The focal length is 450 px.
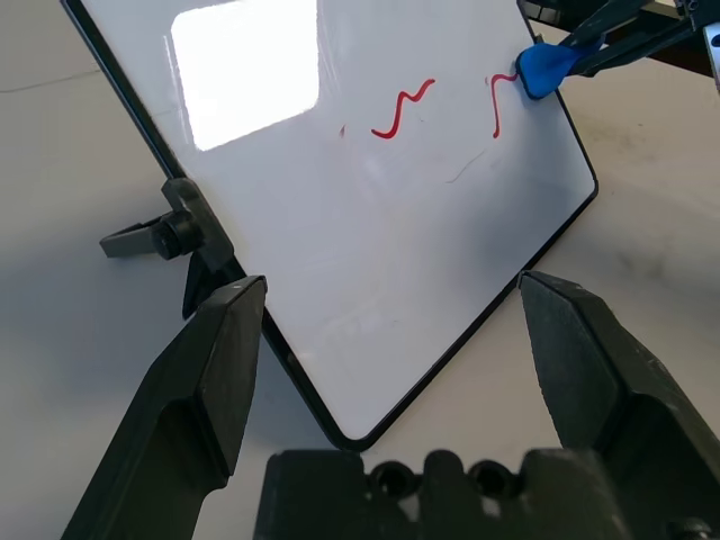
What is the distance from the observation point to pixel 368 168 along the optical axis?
129 millimetres

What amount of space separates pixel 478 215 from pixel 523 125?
2.12 inches

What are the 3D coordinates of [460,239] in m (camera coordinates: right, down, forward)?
(0.033, -0.011, 0.147)

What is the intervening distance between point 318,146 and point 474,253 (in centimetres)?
6.4

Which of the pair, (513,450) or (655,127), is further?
(655,127)

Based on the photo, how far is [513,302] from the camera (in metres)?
0.16

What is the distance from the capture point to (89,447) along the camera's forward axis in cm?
11.4

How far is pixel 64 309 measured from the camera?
0.466 ft

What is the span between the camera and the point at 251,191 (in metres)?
0.11

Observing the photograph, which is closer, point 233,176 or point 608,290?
point 233,176

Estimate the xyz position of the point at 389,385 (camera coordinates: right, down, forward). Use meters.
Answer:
(0.008, 0.030, 0.120)

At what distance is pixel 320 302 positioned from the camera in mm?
112

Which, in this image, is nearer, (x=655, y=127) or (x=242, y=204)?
(x=242, y=204)

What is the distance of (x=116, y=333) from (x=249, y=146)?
75 millimetres

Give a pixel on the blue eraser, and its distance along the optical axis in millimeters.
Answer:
(546,70), 182 millimeters

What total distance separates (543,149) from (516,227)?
4.4 cm

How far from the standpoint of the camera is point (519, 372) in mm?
140

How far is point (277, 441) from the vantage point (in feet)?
0.39
